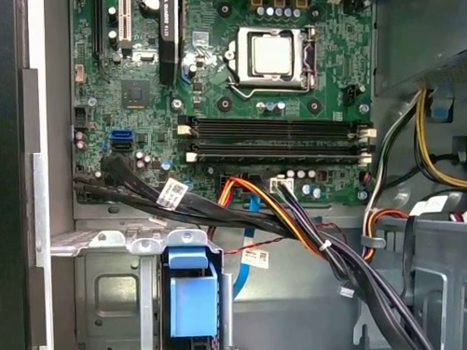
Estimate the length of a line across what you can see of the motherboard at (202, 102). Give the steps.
Real size ≈ 24.4 cm
Edge pixels: (73, 102), (370, 102)
Size in pixels = 370 - 73 = 297 px
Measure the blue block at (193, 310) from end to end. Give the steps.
Real size ≈ 2.6 cm
Edge pixels: (193, 277), (193, 336)
Size in pixels = 336 - 277 = 59 px
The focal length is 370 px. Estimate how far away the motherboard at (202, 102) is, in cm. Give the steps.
Depth = focal length × real size / size in pixels = 370 × 24.4 / 297 = 30.4 cm
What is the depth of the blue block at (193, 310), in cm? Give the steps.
Depth = focal length × real size / size in pixels = 370 × 2.6 / 59 = 16.3 cm
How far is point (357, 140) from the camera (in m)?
0.301
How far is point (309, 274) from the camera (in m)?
0.333
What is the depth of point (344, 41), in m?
0.304
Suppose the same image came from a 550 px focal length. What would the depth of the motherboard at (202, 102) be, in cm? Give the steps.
Depth = focal length × real size / size in pixels = 550 × 24.4 / 297 = 45.2 cm
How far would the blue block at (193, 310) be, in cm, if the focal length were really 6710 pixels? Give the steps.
Depth = focal length × real size / size in pixels = 6710 × 2.6 / 59 = 295.7 cm
